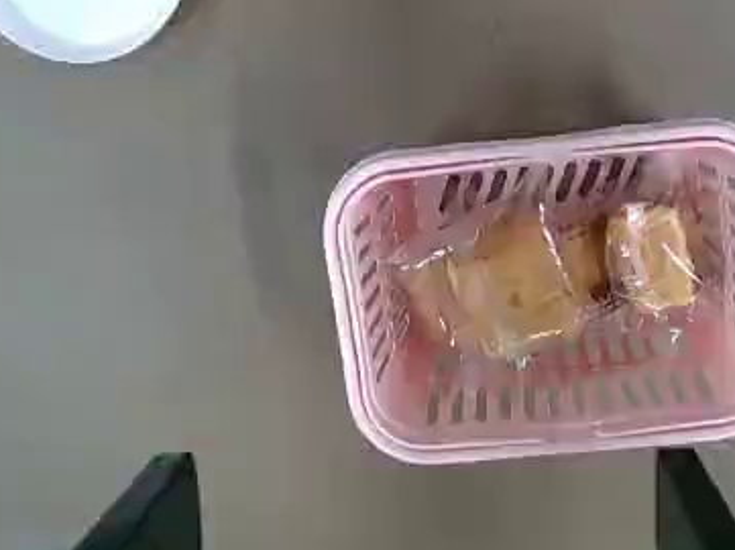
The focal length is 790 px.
The camera sees the pink basket at <630, 390> at a depth of 49.9 centimeters.
The pink basket at <630, 390> is positioned to the gripper's right.
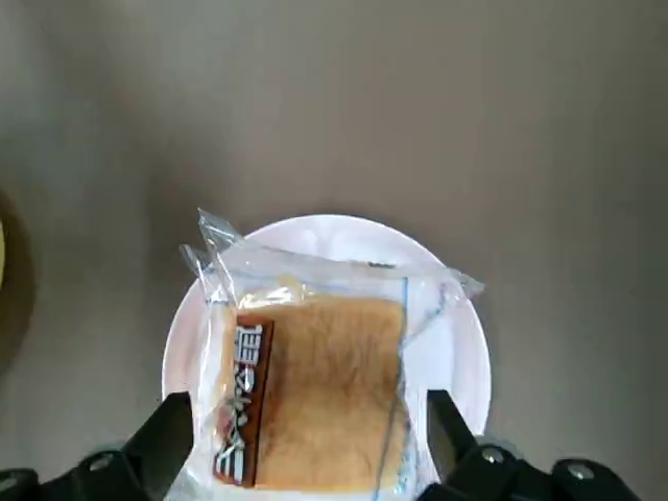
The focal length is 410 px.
The camera sees the white plate at <335, 237> at a depth of 24.2 centimeters.
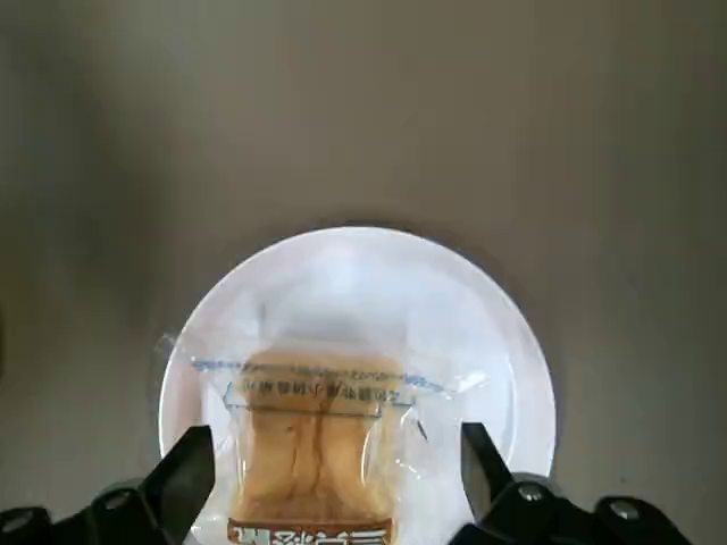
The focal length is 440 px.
The camera sees the white plate at <339, 281> at a depth of 21.8 centimeters.
